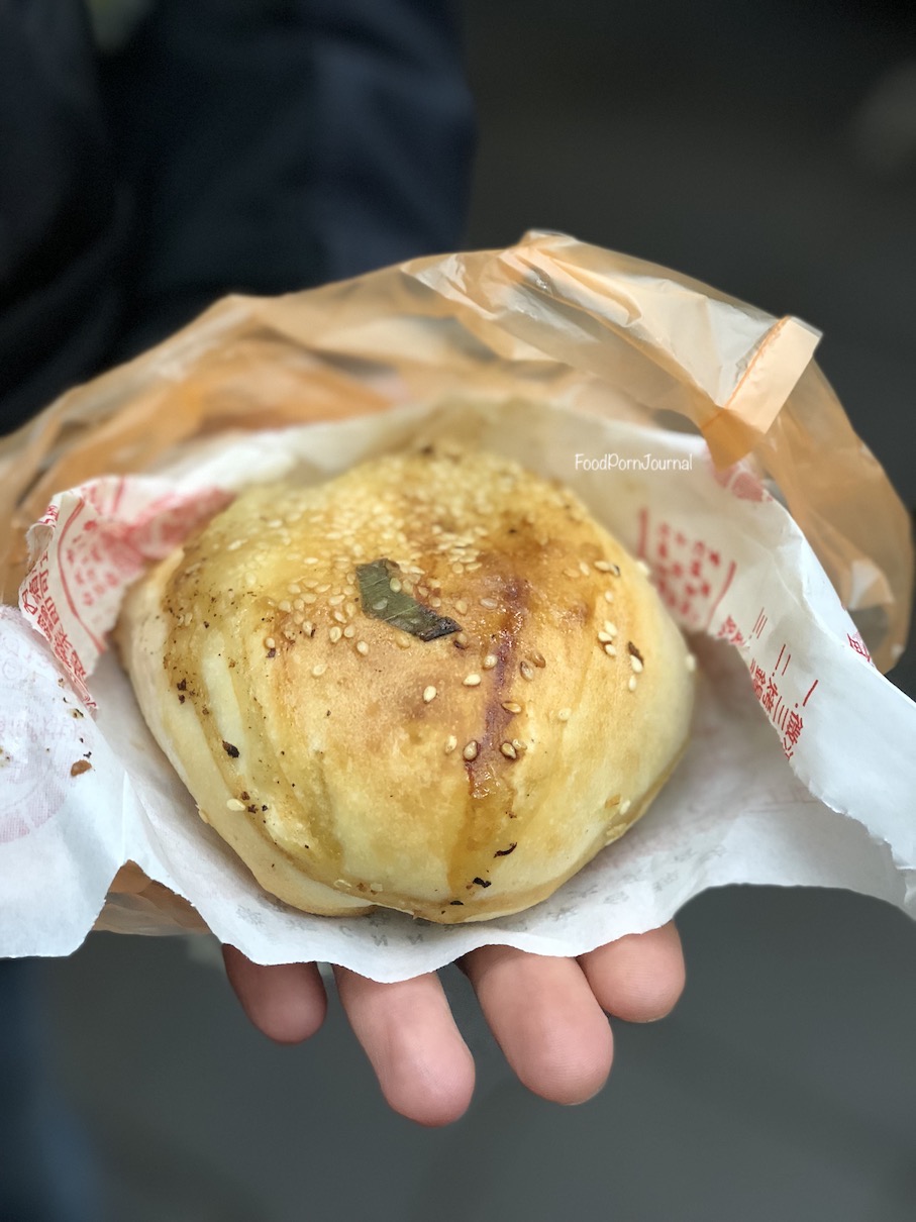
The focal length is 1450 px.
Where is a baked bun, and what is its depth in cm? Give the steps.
Location: (413, 687)
Endpoints: (124, 652), (687, 716)
Span in pixels = sqrt((687 - 124)^2 + (716 - 652)^2) = 567 px
Physical span ≈ 9.5 cm
Distance from the camera = focal length * physical span / span in pixels = 1450 * 9.5 / 567 = 24.3 cm
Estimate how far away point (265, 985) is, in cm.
24.6
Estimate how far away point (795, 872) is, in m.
0.252
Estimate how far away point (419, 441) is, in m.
0.294
